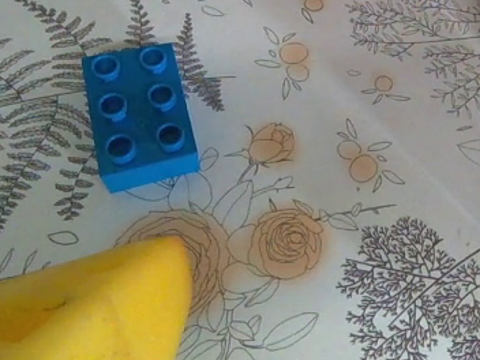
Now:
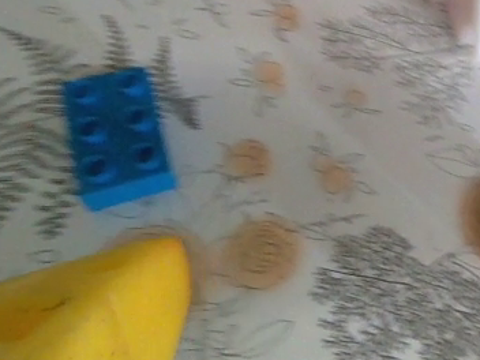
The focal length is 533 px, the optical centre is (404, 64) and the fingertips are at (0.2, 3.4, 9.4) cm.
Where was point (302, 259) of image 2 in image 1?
[328, 250]
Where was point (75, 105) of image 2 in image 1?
[96, 81]
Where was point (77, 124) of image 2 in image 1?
[97, 101]
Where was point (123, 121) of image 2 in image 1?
[145, 99]
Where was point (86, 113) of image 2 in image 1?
[108, 90]
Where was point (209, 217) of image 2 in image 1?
[233, 203]
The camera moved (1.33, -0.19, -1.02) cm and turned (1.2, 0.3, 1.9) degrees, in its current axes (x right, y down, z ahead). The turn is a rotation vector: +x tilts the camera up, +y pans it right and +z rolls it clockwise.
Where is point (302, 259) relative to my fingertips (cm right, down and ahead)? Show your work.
In image 1: (328, 250)
Lens distortion: small
Corrected for the turn = (328, 250) rotated by (-1.2, -0.3, -1.9) degrees = (331, 265)
Shift in x = 331 − 302 = 29 px
Pixels from centre = 331 − 404 = -73 px
Depth = (focal length × move right − pixels from centre × move ahead) / shift = (533 × 1.33 − (-73) × (-1.02)) / 29 = (708.89 − 74.46) / 29 = 634.43 / 29 = 21.9 cm
Right of the camera = (x − centre x) × depth / focal length = (302 − 404) × 21.9 / 533 = -4.2 cm
Down from the camera = (y − centre y) × depth / focal length = (259 − 64) × 21.9 / 533 = 8.0 cm
Offset = (right, down, depth) − fingertips = (-4.2, 8.0, 21.9) − (0.2, 3.4, 9.4) = (-4.4, 4.6, 12.5) cm
Would the fingertips close on that exact spot? no
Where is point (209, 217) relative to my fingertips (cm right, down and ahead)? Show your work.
In image 1: (233, 203)
Lens distortion: small
Corrected for the turn = (233, 203) rotated by (-1.2, -0.3, -1.9) degrees = (234, 221)
Shift in x = 234 − 209 = 25 px
Pixels from centre = 234 − 404 = -170 px
Depth = (focal length × move right − pixels from centre × move ahead) / shift = (533 × 1.33 − (-170) × (-1.02)) / 25 = (708.89 − 173.4) / 25 = 535.49 / 25 = 21.4 cm
Right of the camera = (x − centre x) × depth / focal length = (209 − 404) × 21.4 / 533 = -7.8 cm
Down from the camera = (y − centre y) × depth / focal length = (217 − 64) × 21.4 / 533 = 6.1 cm
Offset = (right, down, depth) − fingertips = (-7.8, 6.1, 21.4) − (0.2, 3.4, 9.4) = (-8.0, 2.7, 12.0) cm
Would the fingertips close on that exact spot? no
